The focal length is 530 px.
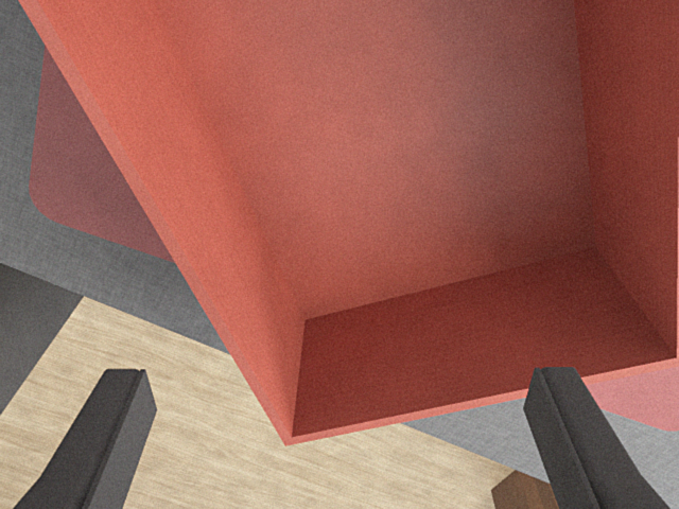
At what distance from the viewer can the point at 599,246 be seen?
0.902ft

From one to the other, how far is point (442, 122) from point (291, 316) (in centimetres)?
12.8

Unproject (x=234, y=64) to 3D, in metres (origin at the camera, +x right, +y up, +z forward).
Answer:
(-0.046, 0.085, 0.235)

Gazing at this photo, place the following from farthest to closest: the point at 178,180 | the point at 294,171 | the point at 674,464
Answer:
the point at 674,464, the point at 294,171, the point at 178,180

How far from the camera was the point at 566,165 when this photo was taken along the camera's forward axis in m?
0.258

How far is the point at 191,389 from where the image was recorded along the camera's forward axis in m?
1.557

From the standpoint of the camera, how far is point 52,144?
0.261 metres

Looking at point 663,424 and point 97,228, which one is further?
point 663,424

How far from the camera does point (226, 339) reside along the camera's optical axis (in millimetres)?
212

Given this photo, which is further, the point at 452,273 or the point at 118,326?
the point at 118,326

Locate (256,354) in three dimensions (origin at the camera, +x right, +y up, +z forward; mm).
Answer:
(-36, -43, 229)

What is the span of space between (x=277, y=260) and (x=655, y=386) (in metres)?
0.256

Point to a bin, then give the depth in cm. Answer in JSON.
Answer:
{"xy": [399, 188], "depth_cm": 26.6}

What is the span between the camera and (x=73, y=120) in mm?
254

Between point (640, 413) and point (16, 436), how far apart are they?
6.150 ft

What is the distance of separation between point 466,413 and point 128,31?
300mm

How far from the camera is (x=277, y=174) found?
0.865 ft

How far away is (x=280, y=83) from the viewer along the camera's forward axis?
0.785 feet
